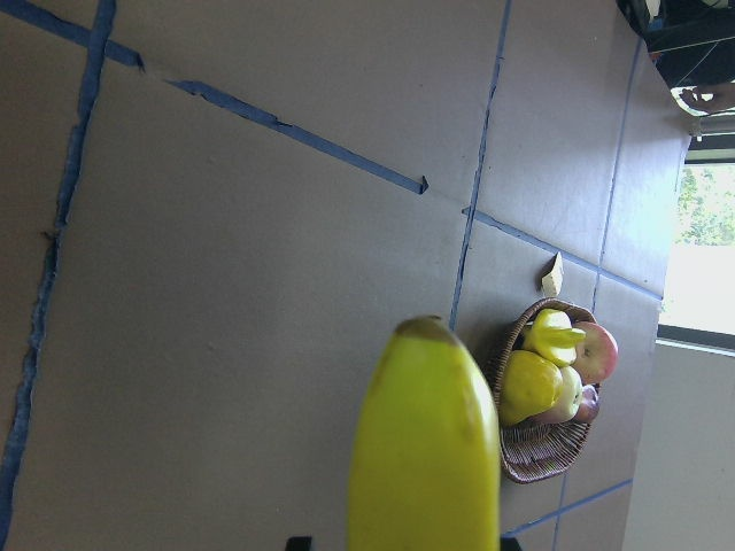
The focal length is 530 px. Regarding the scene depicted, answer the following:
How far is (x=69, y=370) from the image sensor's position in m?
0.301

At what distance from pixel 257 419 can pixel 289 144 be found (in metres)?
0.208

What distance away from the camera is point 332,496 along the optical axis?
469 mm

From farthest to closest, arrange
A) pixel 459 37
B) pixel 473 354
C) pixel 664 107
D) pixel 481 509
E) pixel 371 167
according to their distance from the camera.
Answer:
pixel 664 107 → pixel 473 354 → pixel 459 37 → pixel 371 167 → pixel 481 509

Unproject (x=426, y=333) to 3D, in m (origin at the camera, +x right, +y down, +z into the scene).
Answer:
(0.016, 0.015, 0.146)

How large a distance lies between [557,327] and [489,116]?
0.258 metres

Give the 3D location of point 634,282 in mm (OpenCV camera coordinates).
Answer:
(510, 9, 1022)

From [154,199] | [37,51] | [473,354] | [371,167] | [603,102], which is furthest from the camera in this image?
[603,102]

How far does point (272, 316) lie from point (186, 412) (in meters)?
0.091

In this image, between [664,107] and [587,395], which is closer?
[587,395]

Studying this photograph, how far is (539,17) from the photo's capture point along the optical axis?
0.648m

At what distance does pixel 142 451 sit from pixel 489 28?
52.2 cm

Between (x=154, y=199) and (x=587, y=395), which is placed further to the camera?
(x=587, y=395)

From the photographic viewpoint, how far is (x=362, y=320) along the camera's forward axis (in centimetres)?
47.4

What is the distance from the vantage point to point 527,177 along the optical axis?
66.9cm

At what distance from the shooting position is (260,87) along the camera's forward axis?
373 millimetres

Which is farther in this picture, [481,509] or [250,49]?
[250,49]

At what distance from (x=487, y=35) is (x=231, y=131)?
34.4 centimetres

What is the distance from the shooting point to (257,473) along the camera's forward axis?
40.7 centimetres

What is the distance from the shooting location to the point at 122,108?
0.307 metres

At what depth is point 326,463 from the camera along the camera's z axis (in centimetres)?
46.0

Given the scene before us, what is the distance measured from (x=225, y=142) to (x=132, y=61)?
73 mm

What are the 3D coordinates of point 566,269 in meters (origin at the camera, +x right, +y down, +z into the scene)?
(0.291, -0.014, 0.783)
